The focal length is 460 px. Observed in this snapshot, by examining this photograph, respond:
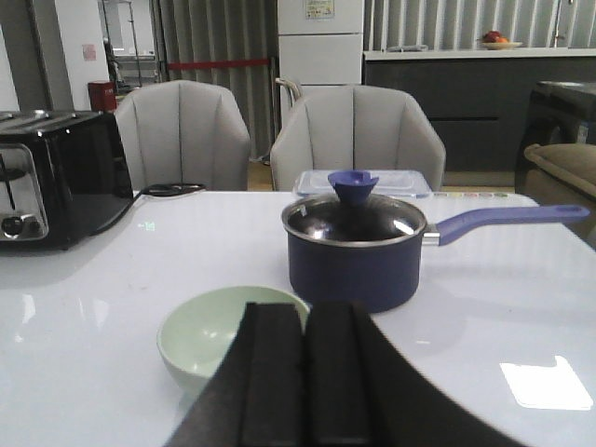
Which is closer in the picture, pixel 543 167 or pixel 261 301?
pixel 261 301

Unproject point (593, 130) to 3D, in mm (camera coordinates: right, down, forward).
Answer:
(1028, -282, 1592)

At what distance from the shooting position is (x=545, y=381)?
0.412m

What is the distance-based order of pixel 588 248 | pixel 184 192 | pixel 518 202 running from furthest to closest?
pixel 184 192 > pixel 518 202 > pixel 588 248

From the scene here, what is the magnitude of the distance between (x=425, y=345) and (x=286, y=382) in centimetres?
41.5

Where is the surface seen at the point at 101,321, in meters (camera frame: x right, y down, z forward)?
(-0.216, 0.122, 0.516)

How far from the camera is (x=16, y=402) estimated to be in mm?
400

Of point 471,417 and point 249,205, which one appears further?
point 249,205

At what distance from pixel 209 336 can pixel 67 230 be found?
335 mm

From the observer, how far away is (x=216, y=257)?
0.662 m

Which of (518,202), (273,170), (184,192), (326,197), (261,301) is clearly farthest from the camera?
(273,170)

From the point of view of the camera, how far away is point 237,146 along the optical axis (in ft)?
4.926

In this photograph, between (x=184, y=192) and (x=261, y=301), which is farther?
(x=184, y=192)

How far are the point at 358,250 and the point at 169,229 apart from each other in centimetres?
39.8

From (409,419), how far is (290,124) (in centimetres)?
128.1

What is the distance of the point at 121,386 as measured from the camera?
1.373ft

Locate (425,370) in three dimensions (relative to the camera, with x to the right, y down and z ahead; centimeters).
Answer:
(12.1, 14.6, 42.9)

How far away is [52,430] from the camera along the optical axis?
371 mm

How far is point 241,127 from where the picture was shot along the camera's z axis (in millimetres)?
1517

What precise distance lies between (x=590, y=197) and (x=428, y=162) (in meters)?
0.465

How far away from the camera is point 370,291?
50.0cm

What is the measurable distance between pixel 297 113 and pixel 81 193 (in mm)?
760

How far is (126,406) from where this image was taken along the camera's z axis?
1.295 feet
